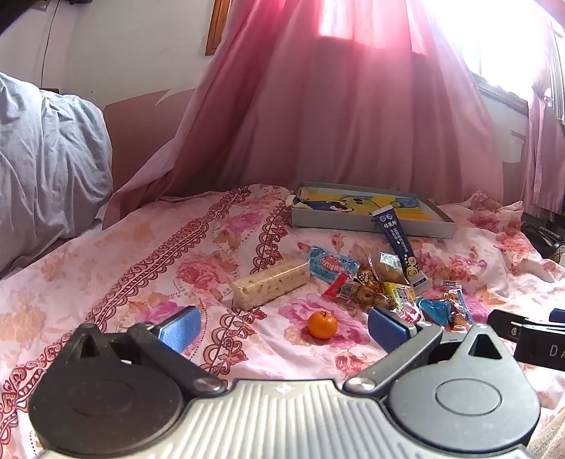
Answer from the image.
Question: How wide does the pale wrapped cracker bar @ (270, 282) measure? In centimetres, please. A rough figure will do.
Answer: 4 cm.

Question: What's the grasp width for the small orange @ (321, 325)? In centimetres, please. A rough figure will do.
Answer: 4 cm.

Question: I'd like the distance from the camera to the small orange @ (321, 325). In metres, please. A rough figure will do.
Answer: 0.30 m.

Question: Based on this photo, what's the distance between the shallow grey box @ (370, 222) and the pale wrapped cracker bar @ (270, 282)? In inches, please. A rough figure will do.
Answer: 9 in.

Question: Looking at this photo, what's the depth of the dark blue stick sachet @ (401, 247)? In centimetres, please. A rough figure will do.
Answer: 43 cm.

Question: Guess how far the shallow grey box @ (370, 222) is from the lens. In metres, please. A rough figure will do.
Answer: 0.48 m.

